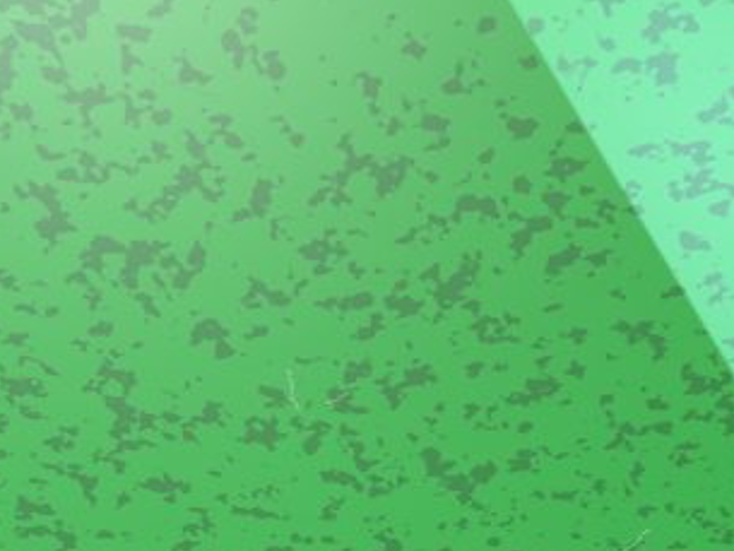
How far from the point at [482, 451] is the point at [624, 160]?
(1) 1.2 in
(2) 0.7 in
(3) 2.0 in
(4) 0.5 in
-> 3
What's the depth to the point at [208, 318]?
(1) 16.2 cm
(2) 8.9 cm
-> 1
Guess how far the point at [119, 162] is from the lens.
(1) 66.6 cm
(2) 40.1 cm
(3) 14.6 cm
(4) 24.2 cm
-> 3
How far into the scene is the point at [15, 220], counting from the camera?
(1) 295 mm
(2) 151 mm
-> 2
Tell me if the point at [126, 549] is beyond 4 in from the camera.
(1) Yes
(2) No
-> 1
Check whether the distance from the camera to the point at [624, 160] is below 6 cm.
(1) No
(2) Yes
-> 1
